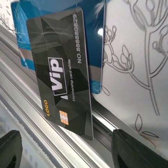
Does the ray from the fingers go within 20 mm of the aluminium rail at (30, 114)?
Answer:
no
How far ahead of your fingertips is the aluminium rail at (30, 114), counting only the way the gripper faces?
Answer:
roughly 2.6 in
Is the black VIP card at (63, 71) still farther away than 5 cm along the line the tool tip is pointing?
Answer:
no
